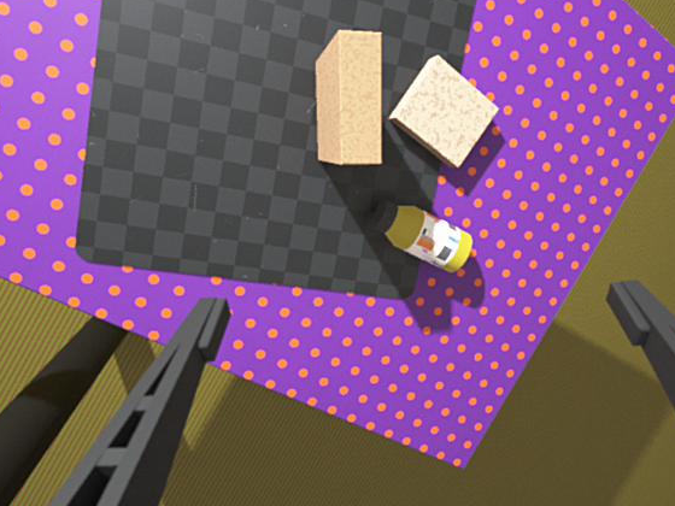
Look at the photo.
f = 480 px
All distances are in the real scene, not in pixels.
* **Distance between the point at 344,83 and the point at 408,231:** 169 millimetres
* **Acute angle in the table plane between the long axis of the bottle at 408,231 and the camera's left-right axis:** 26 degrees
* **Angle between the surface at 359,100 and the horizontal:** 0 degrees
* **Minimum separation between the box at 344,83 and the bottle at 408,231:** 50 millimetres
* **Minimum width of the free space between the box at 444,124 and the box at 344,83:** 41 millimetres
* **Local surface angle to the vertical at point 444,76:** 90 degrees
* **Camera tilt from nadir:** 16 degrees
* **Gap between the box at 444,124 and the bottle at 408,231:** 54 millimetres
